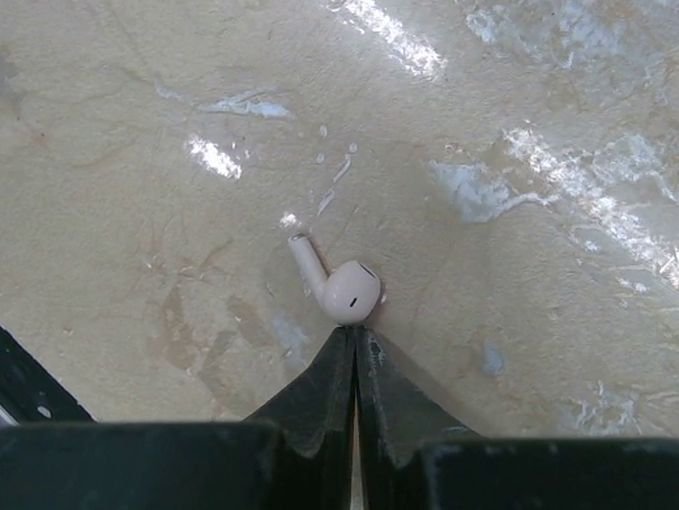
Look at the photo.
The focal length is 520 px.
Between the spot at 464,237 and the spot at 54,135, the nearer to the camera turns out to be the spot at 464,237.
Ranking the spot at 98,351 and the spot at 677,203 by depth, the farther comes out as the spot at 98,351.
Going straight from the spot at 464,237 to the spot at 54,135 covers 14cm.
